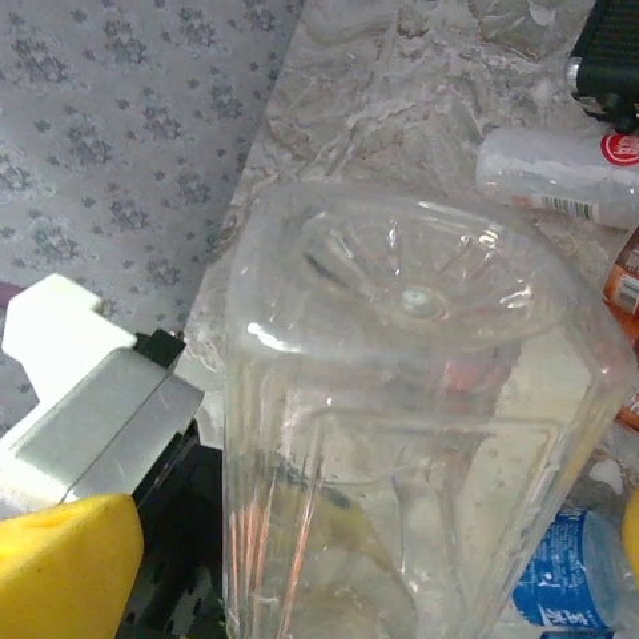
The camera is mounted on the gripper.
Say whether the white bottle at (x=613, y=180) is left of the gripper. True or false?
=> false
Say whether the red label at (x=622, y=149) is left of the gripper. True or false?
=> false
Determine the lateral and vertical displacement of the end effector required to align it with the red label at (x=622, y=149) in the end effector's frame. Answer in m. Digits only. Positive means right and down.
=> 0.148, -0.032
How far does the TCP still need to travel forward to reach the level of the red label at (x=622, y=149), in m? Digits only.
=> 0.256
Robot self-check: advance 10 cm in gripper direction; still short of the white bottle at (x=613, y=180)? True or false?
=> true
